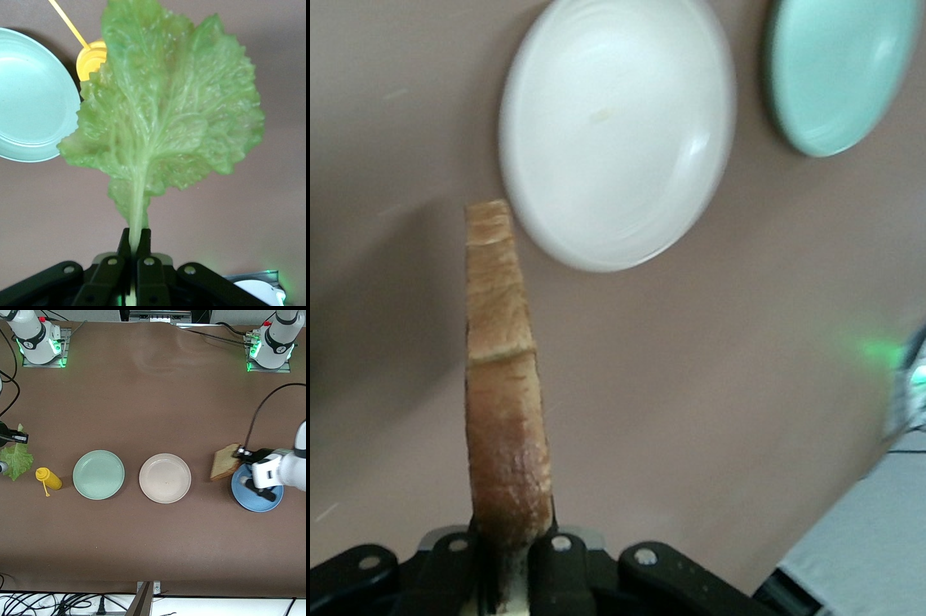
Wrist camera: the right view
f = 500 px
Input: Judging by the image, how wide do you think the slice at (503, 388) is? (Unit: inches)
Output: 0.7 inches
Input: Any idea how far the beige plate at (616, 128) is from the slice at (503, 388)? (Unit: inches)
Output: 11.8 inches
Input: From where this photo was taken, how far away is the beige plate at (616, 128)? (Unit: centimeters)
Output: 36.7 centimeters
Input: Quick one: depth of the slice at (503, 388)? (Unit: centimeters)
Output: 11.8 centimeters
